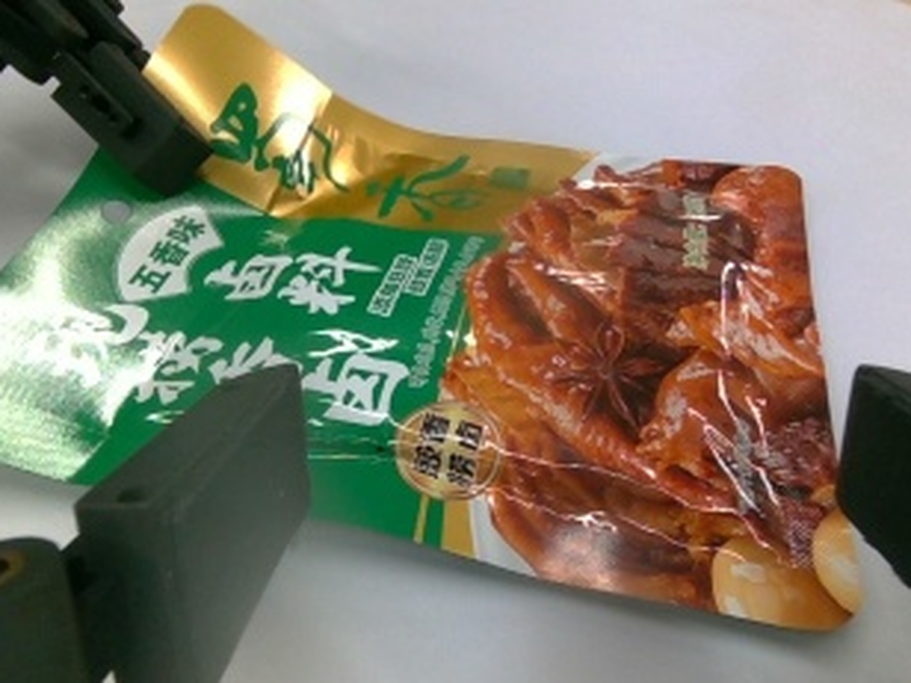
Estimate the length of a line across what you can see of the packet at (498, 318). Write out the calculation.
Physical span ≈ 22.8 cm
Edge pixels: (47, 225), (823, 385)
Apparent span = √((823 - 47)² + (385 - 225)²) = 792 px
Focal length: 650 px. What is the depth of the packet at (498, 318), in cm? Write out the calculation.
Distance from the camera = focal length · physical span / apparent span = 650 · 22.8 / 792 = 18.7 cm
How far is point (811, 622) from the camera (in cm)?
12.9
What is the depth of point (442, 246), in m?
0.198
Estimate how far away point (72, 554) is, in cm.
6.1
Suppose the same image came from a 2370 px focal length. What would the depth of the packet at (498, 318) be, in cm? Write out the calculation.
Distance from the camera = focal length · physical span / apparent span = 2370 · 22.8 / 792 = 68.2 cm
